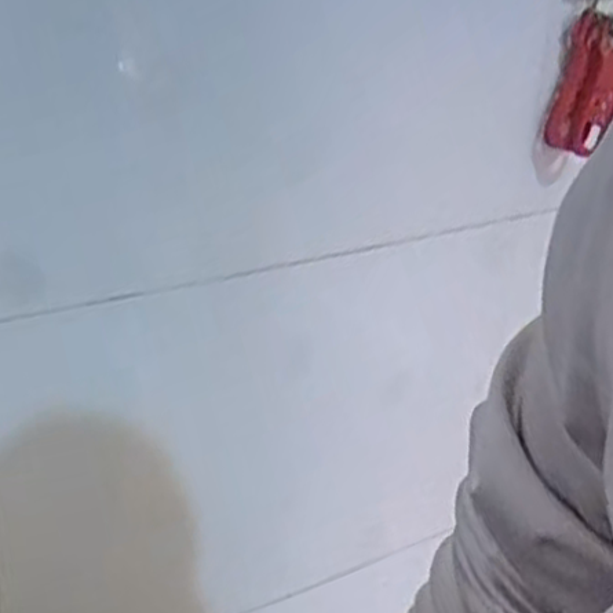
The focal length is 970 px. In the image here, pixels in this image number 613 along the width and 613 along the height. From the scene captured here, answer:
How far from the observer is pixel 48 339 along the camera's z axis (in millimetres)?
587

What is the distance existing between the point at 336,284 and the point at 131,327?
164 mm

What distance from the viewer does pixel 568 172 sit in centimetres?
80.9

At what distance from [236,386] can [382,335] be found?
12.7 centimetres

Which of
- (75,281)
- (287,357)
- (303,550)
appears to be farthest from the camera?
(303,550)

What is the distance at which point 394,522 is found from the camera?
2.757ft

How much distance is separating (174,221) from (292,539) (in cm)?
33.0

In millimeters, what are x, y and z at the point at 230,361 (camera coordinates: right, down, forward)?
(-55, 40, 695)

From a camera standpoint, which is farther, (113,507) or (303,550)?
(303,550)

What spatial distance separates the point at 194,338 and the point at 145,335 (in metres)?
0.04

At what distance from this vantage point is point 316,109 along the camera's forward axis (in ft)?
1.95

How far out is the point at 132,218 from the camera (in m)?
0.55

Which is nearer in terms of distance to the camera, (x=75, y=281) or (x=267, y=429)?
(x=75, y=281)

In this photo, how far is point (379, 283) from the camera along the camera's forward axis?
2.415ft

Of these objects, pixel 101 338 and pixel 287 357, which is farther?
pixel 287 357

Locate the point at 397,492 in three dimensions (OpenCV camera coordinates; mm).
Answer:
(78, 159, 834)

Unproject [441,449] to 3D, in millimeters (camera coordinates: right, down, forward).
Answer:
(116, 124, 846)

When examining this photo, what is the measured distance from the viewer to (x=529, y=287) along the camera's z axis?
2.733 feet

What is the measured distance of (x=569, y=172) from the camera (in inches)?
31.82

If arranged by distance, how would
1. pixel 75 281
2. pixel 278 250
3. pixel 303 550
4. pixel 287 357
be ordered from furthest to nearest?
pixel 303 550 > pixel 287 357 > pixel 278 250 > pixel 75 281

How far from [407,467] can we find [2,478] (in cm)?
35.4

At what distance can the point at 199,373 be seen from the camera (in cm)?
68.4

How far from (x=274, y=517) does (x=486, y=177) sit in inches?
12.42
